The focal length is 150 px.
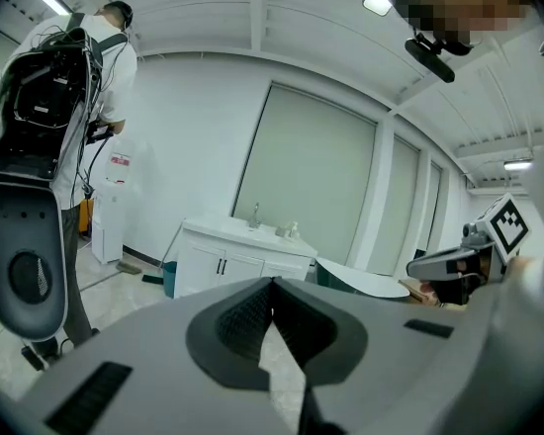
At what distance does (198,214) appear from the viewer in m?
1.45

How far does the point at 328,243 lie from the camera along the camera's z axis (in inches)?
69.51

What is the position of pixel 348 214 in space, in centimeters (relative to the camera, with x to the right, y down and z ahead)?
(95.5, -3.4, 174.7)

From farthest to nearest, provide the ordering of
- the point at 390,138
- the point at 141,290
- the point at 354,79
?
the point at 390,138, the point at 354,79, the point at 141,290

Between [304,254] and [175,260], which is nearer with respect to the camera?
[304,254]

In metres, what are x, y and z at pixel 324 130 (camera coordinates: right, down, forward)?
(0.657, -1.054, 1.601)

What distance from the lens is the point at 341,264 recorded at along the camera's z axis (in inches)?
71.49

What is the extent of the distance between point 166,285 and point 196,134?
4.993 ft

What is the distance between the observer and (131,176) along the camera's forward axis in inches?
52.04

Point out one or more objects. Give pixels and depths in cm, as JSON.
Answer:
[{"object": "white sink cabinet", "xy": [235, 259], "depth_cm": 105.1}]

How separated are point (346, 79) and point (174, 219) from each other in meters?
2.57

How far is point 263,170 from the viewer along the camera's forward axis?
5.234 feet

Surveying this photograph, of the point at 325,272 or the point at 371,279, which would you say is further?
the point at 371,279

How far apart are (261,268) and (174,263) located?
2.867 ft

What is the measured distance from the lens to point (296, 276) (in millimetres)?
1106

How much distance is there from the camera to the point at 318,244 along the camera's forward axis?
5.753 feet

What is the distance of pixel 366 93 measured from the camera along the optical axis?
1326 millimetres

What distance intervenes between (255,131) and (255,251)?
1313mm
